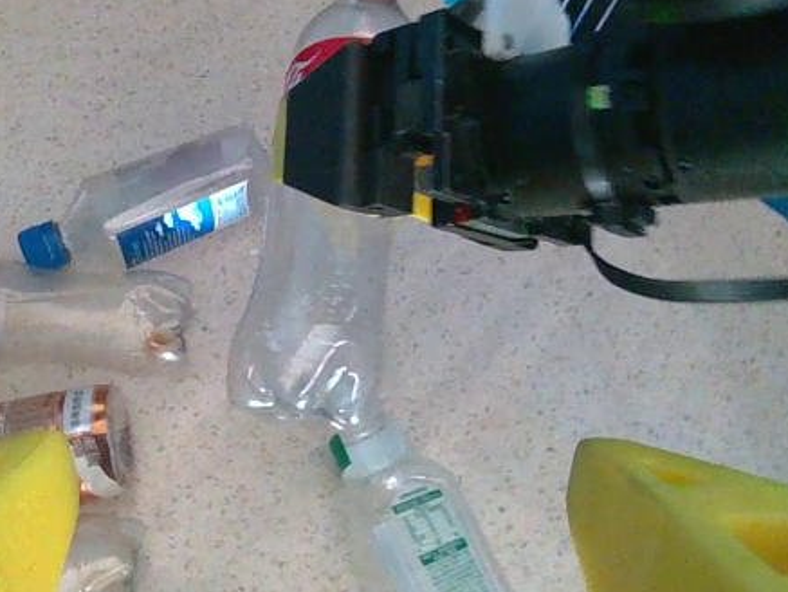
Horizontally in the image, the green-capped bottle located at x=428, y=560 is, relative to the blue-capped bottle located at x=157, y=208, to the right.
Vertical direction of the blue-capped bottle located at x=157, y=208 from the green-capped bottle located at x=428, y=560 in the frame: up
